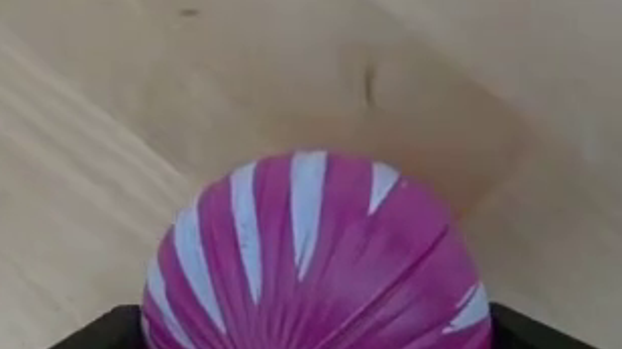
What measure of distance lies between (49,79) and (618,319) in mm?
118

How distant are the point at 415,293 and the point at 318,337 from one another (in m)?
0.014

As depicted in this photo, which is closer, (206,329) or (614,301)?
(206,329)

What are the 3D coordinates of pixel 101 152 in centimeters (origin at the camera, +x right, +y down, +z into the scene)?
(-4.4, -0.5, 13.4)

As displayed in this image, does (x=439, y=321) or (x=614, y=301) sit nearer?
(x=439, y=321)

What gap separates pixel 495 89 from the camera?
115 mm

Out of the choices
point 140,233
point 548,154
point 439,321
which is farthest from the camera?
point 140,233

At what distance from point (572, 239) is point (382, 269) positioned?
0.153 feet

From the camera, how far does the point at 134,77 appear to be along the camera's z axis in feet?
0.422

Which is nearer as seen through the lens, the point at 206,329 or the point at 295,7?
the point at 206,329

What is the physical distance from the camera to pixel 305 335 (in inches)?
3.40

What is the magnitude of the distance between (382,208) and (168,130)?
55mm

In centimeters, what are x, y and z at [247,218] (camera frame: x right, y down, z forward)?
(-0.9, 0.6, 9.2)

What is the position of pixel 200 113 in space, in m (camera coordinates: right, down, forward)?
(-0.022, -0.012, 0.127)

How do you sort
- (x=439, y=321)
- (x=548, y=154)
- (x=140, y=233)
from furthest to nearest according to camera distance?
(x=140, y=233), (x=548, y=154), (x=439, y=321)

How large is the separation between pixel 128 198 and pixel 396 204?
0.065 m

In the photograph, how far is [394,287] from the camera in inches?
3.45

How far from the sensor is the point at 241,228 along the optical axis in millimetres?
92

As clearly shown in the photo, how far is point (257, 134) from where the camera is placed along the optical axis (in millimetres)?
126

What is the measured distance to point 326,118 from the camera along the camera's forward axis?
0.123 metres

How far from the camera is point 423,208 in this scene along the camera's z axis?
0.311 ft

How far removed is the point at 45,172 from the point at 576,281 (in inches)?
4.25

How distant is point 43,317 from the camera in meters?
0.148
